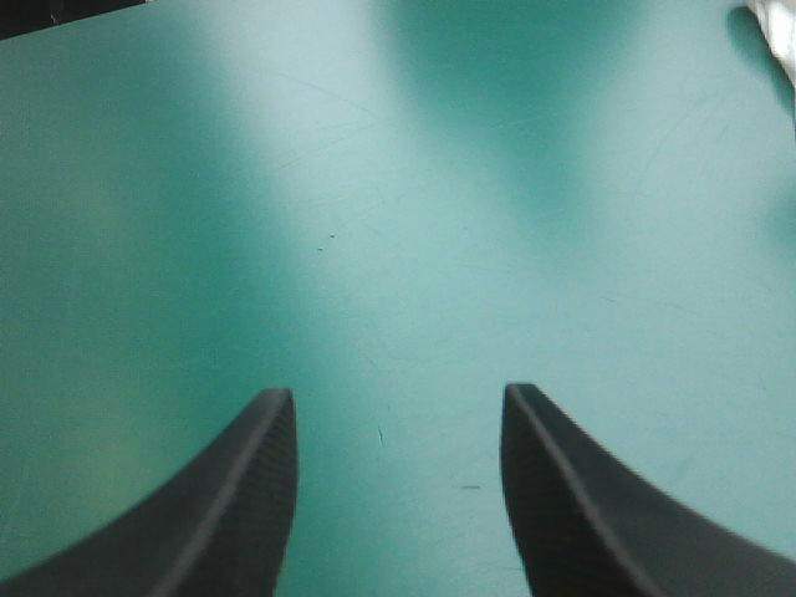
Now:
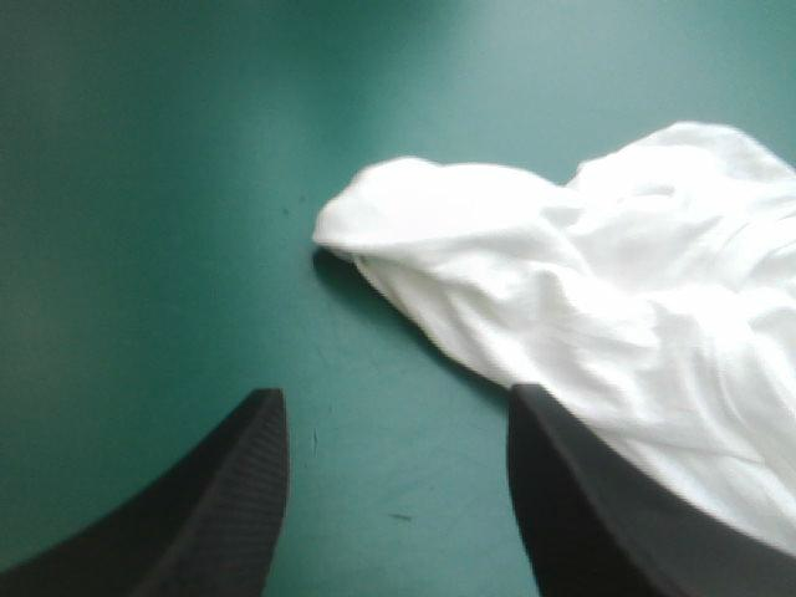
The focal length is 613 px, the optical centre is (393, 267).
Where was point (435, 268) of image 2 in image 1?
moved
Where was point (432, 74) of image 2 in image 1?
[428, 113]
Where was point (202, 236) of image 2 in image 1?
[251, 285]
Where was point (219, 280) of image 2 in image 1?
[272, 317]
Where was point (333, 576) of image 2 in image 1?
[419, 548]
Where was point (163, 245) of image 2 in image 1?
[220, 299]
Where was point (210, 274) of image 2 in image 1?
[264, 314]
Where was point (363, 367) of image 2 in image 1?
[412, 365]
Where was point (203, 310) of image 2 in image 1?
[262, 344]
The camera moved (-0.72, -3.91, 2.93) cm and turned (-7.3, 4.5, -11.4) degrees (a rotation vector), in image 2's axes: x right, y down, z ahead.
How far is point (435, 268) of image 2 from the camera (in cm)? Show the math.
Same point in image 1: it moved, so can't triangulate
Depth ≈ 30.1 cm
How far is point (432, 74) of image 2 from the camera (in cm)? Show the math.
Same point in image 1: (428, 113)
Lens distortion: small
Without the rotation = (428, 113) rotated by (7.3, -4.5, 11.4) degrees = (419, 34)
Disparity in y = 34 − 74 = -40 px
Pixels from centre = 34 − 267 = -233 px
Depth = (focal length × move down − pixels from centre × move ahead) / disparity = (613 × (-3.91) − (-233) × 2.93) / (-40) = (-2396.83 − (-682.69)) / (-40) = -1714.14 / (-40) = 42.9 cm
